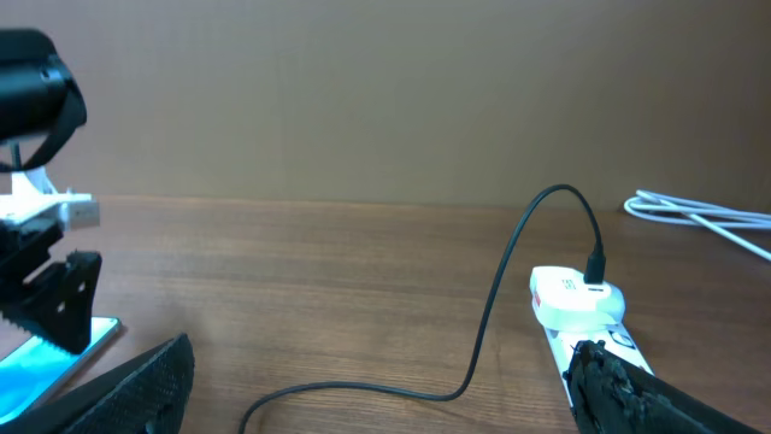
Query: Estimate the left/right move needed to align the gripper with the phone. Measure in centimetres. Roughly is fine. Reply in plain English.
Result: The TCP must translate sideways to align with the phone, by 29 cm left.
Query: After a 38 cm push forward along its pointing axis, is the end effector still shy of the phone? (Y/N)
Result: N.
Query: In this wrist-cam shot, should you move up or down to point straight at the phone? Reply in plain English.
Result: Going by the hand-eye camera, the hand must shift toward the phone down.
